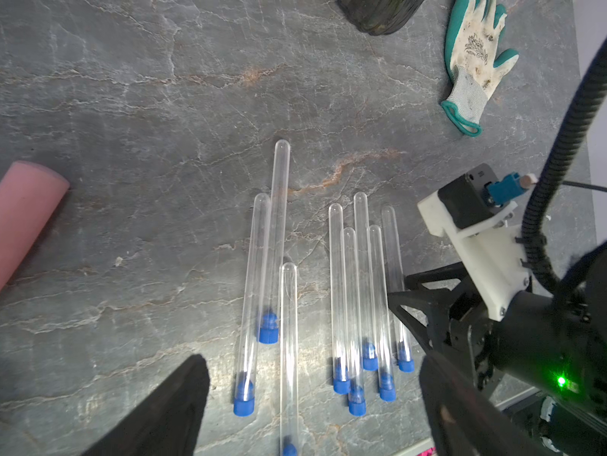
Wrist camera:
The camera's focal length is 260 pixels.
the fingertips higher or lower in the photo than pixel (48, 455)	higher
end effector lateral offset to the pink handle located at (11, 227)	16.3 cm to the left
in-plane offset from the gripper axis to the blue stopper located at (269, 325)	3.2 cm to the left / 7.1 cm down
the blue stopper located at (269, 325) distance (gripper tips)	11.6 cm
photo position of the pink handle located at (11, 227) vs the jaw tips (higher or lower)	higher
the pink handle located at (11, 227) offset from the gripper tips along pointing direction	6.2 cm
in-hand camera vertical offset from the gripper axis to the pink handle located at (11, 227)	2.4 cm up
